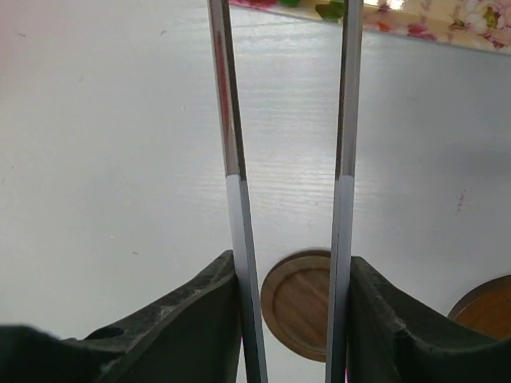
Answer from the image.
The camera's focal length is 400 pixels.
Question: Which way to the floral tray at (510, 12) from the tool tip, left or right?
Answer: right

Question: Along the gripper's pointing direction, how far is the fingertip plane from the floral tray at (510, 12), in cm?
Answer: 12

